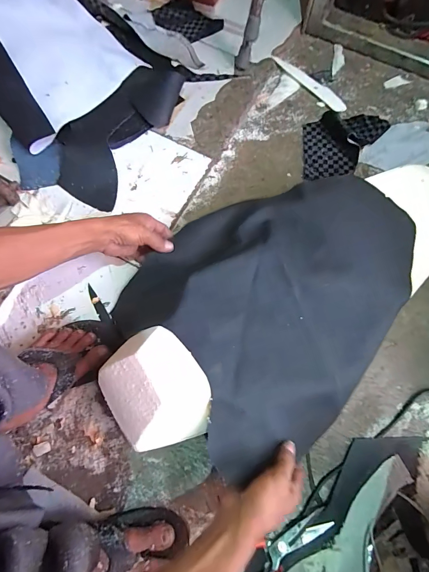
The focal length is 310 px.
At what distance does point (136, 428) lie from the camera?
423 millimetres

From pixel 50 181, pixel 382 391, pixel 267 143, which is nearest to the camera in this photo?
pixel 382 391

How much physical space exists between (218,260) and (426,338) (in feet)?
1.39

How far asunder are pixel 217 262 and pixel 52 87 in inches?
22.78

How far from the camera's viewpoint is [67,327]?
568 mm

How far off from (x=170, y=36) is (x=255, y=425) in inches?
35.79

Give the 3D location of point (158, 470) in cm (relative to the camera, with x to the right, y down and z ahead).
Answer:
(-9.3, 31.0, 52.3)

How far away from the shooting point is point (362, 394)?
56.1cm

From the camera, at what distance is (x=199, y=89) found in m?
0.75

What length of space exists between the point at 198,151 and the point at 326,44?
1.571 ft

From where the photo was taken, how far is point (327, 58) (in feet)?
2.64

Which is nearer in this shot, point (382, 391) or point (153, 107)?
point (382, 391)

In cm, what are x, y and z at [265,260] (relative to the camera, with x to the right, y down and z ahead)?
(8.2, -4.2, 50.3)

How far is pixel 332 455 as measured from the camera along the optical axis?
528 mm

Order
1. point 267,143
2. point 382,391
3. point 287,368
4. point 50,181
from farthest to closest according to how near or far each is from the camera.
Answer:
point 267,143 → point 50,181 → point 382,391 → point 287,368

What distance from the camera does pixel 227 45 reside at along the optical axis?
0.79 meters

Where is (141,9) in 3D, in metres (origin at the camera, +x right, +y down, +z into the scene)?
(-0.191, -0.720, 0.812)

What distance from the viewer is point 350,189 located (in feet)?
1.90

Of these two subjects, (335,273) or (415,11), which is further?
(415,11)

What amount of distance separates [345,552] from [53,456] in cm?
49.0

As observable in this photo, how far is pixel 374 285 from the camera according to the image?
505mm

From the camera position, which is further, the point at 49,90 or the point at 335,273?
the point at 49,90
